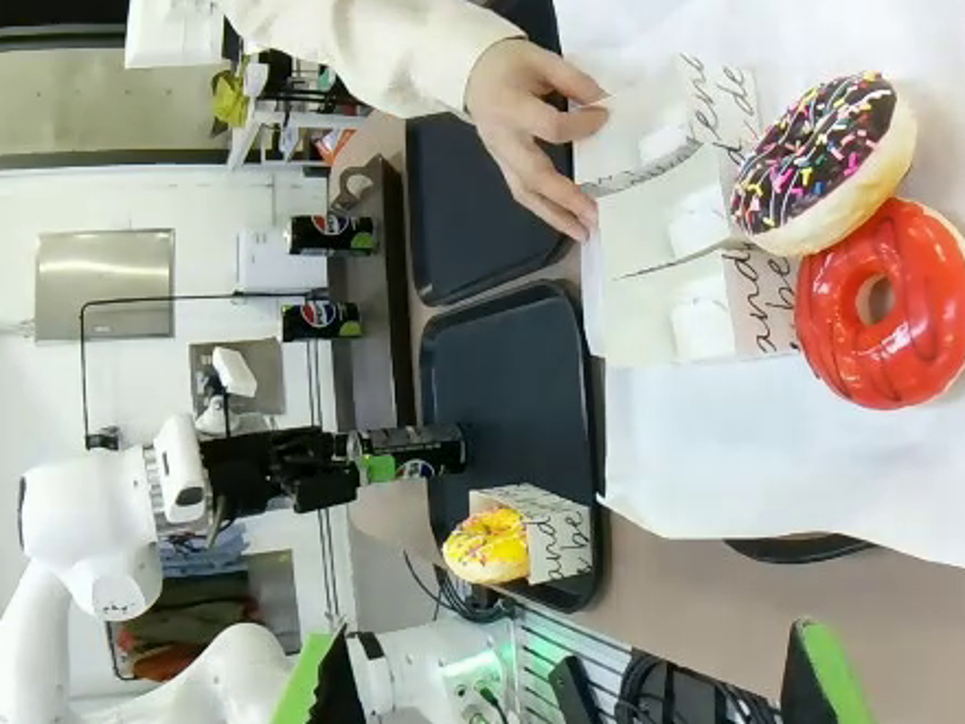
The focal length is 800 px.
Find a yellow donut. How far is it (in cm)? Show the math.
Location: (485, 551)
Opposite edges: (478, 514), (492, 583)
Size in pixels = √((492 − 478)² + (583 − 514)²) = 70 px
Physical size ≈ 5.3 cm
Distance from the camera = focal length × physical size / size in pixels = 800 × 5.3 / 70 = 60.6 cm
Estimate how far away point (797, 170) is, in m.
0.28
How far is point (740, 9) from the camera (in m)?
0.37
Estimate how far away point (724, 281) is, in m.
0.34
